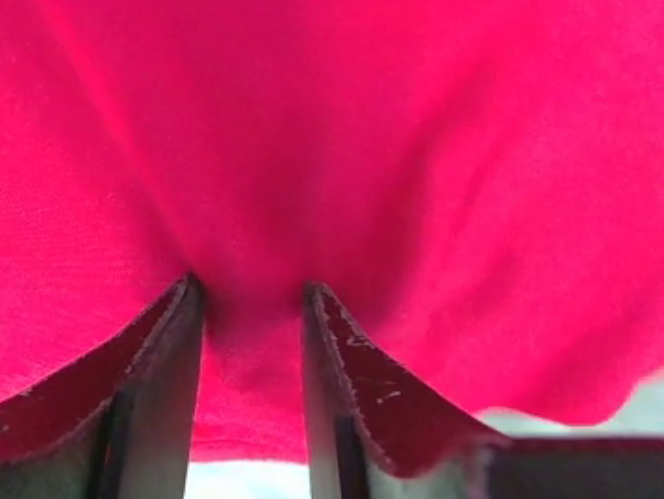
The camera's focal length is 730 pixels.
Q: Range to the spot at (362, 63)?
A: 13.1 centimeters
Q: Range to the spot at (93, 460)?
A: 6.7 centimeters
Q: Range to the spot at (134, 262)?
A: 14.4 centimeters
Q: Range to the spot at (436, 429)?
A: 7.8 centimeters
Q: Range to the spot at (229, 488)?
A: 19.1 centimeters
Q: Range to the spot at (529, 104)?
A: 14.2 centimeters
